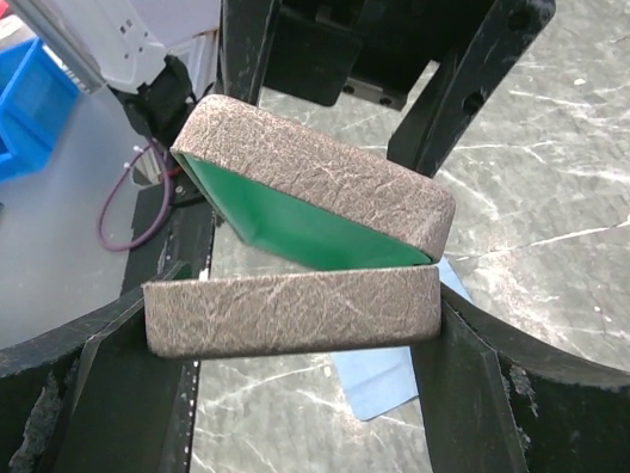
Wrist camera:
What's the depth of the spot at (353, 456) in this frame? 37.8 centimeters.
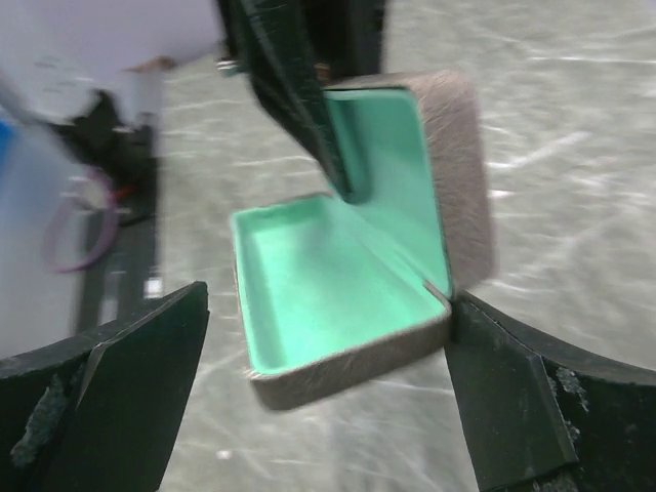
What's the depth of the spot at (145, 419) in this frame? 10.2 centimeters.
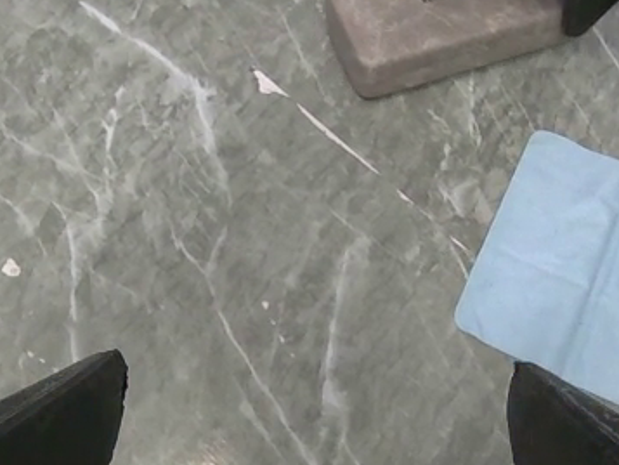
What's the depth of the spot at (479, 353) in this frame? 35.7 centimeters.
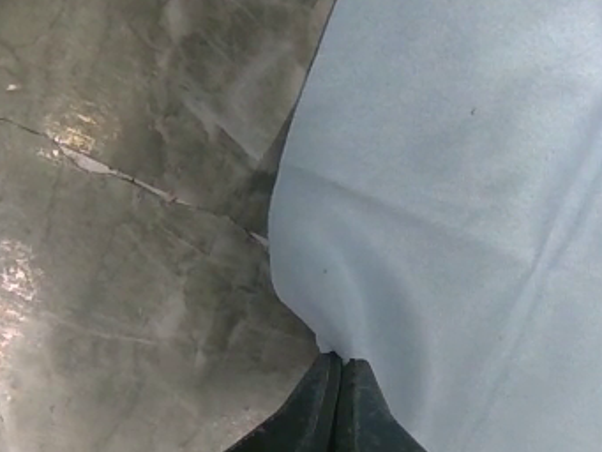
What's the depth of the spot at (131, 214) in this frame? 14.3 centimeters.
